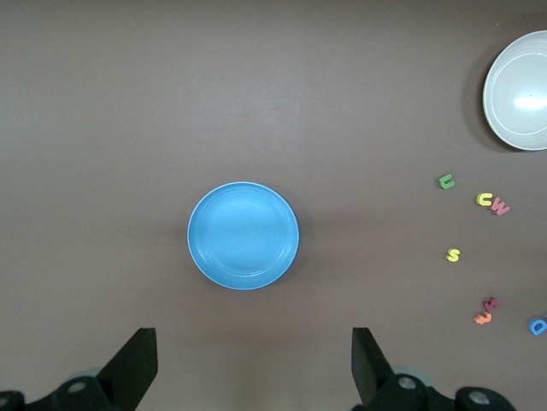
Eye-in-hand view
In terms of distance to the camera, which is greater: the spot at pixel 404,325 or the spot at pixel 174,88?

The spot at pixel 404,325

Give the depth of the spot at pixel 200,124 relative to the camera. Give it in millimeters.

About 578 millimetres

Depth reading at the spot at pixel 463,127? Give it in millimeters.

About 593 millimetres

How far away from the viewer does the spot at pixel 14,348 sit? Give it in millimeters.

About 639 millimetres

I need the actual distance from the spot at pixel 491,365 to the spot at pixel 14,348, not the on-screen one. Give it in millimeters.

About 954 millimetres

I want to know how far the spot at pixel 404,325 is from the spot at pixel 463,127. Give it in millimeters.

About 394 millimetres

What distance is the spot at pixel 467,296 from the camera at? Give it in millimeters.

About 650 millimetres

